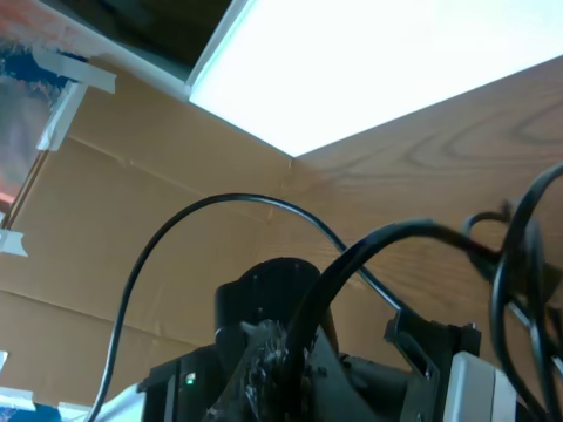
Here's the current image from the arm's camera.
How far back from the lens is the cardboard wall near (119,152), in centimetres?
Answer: The cardboard wall near (119,152) sits about 98.8 centimetres away.
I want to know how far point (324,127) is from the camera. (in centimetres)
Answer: It's 92.2 centimetres away.
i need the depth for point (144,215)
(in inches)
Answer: It's 39.5 inches away.
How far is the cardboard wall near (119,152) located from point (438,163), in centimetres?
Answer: About 77.8 centimetres, straight-line.
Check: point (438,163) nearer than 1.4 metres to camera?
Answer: yes
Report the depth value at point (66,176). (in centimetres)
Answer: Estimated at 93.8 centimetres.
